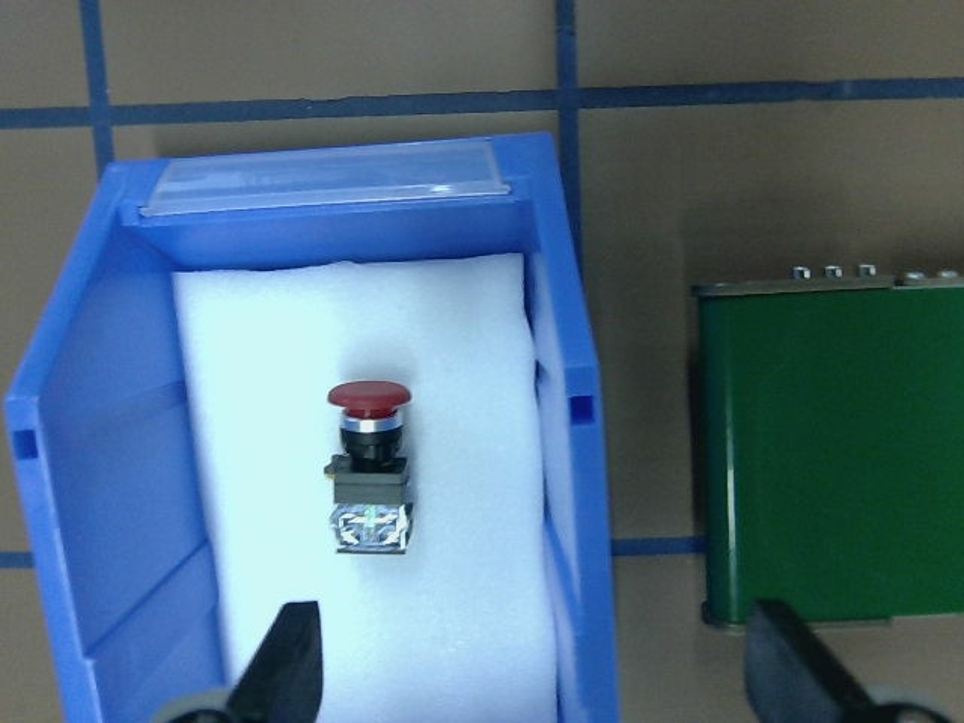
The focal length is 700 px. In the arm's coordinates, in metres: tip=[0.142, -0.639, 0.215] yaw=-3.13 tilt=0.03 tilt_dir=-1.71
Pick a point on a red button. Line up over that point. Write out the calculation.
Red button: pixel (366, 399)
Where the gripper would land: (512, 449)
Error right in the picture ≈ -0.066 m
Error up in the picture ≈ 0.030 m
Picture right, in the arm's axes = (cos(yaw), sin(yaw)) = (cos(-3.13), sin(-3.13)) = (-1.000, -0.012)
Picture up, in the arm's axes = (-sin(yaw), cos(yaw)) = (0.012, -1.000)
Move = error right × picture right + error up × picture up = -0.066 × (-1.000, -0.012) + 0.030 × (0.012, -1.000) = (0.066, -0.029) m
Target = tip + move = (0.142, -0.639) + (0.066, -0.029) = (0.208, -0.668) m
Distance to move = √(0.066² + (-0.029)²) = 0.072 m
Lined up already (within 0.02 m)? 0.072 ≥ 0.02, so no
